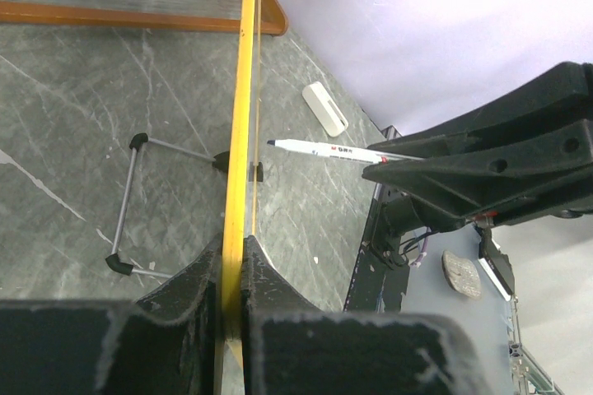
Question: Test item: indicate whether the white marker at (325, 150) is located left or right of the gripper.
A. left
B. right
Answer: B

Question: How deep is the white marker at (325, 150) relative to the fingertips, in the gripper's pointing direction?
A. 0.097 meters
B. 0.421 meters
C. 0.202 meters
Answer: A

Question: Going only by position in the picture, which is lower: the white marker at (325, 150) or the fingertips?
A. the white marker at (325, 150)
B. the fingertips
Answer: B

